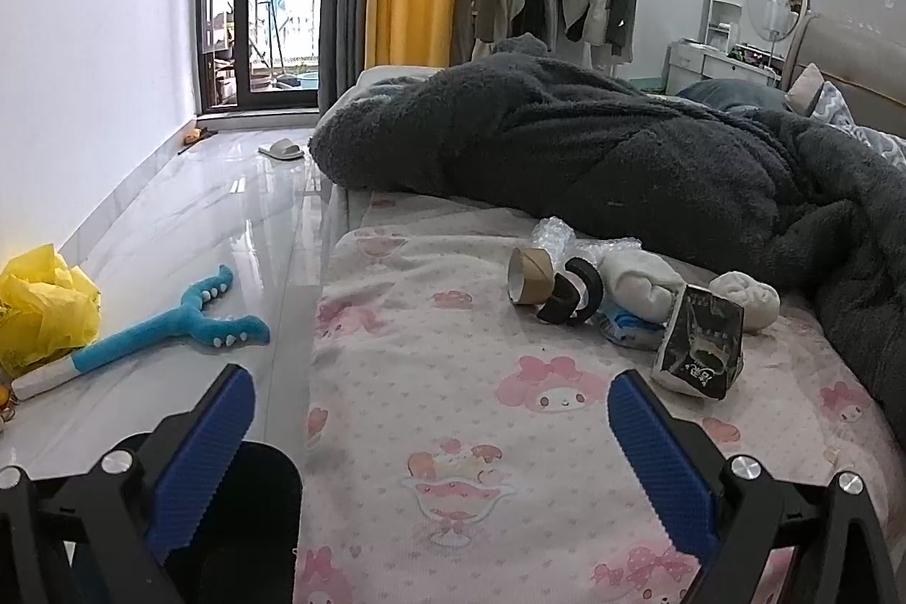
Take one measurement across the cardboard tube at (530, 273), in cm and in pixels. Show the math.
Real size ≈ 4.1 cm
Edge pixels: (530, 247), (530, 305)
Apparent size = 305 - 247 = 58 px
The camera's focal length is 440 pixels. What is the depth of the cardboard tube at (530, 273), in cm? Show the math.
Distance = focal length × real size / apparent size = 440 × 4.1 / 58 = 31.1 cm
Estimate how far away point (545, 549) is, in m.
0.17
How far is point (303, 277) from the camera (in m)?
1.07
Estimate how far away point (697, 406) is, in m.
0.24
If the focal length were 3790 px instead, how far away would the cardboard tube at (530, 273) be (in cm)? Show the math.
Distance = focal length × real size / apparent size = 3790 × 4.1 / 58 = 267.9 cm
